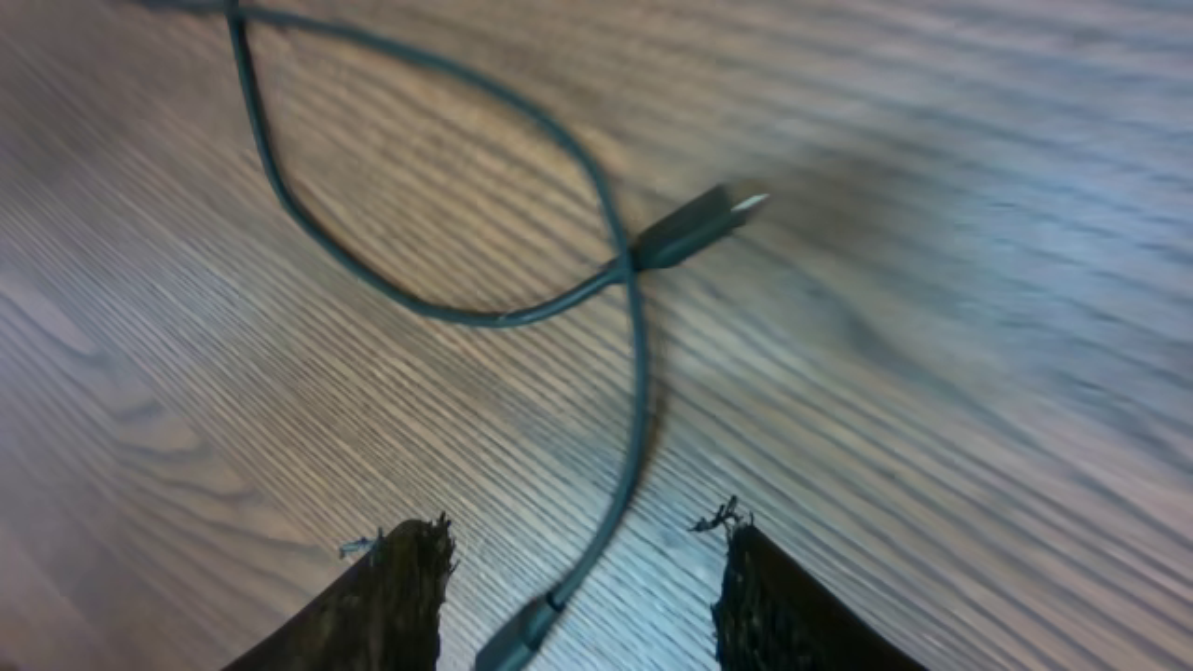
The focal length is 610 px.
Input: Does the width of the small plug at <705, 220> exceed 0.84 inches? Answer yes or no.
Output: no
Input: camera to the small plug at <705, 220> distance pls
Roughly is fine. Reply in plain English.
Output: It's 6 inches away.
